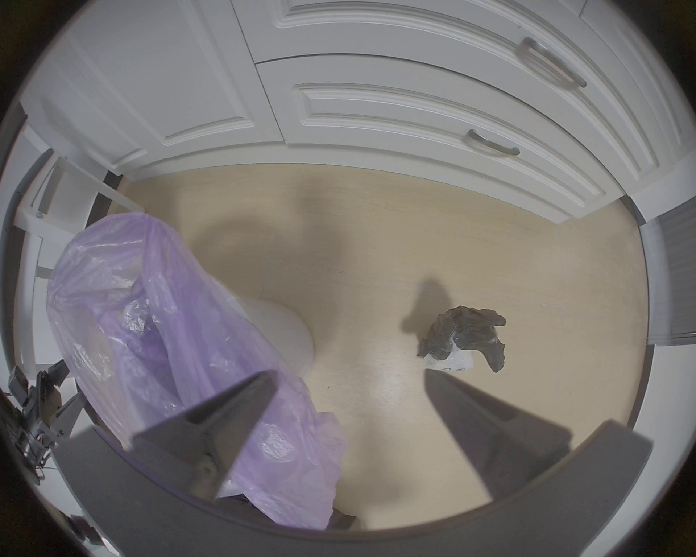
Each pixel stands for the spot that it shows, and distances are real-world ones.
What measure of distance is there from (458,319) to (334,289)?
9.08 inches

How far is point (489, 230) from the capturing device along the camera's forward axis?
1.254 feet

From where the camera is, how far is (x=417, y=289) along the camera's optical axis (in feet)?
1.211

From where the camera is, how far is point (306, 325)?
36.5 centimetres

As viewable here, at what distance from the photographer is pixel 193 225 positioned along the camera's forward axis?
409 mm

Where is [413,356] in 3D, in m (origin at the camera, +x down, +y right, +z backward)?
(0.155, 0.132, -0.347)

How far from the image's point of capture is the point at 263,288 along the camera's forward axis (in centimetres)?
37.8

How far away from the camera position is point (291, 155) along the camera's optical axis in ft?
1.292

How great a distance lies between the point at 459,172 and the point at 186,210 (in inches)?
28.36

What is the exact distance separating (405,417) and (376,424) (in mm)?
60

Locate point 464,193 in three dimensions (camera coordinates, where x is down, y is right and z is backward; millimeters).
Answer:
(-212, 291, -397)

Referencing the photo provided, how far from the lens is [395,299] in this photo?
0.368 meters

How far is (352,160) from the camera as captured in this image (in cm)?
39.1

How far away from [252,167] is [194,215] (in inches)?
8.26

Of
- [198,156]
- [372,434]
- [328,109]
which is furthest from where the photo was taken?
[198,156]

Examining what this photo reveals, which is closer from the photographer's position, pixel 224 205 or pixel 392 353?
pixel 392 353

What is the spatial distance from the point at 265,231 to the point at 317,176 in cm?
18.0

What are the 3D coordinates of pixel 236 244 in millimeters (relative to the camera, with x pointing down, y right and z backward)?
(-80, -259, -396)

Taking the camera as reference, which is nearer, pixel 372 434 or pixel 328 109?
pixel 328 109

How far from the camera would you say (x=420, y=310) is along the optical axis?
0.362 metres

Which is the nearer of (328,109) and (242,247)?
(328,109)

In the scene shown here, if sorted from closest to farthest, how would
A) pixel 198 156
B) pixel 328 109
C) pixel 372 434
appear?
pixel 328 109 → pixel 372 434 → pixel 198 156

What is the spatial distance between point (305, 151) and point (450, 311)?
44.2cm
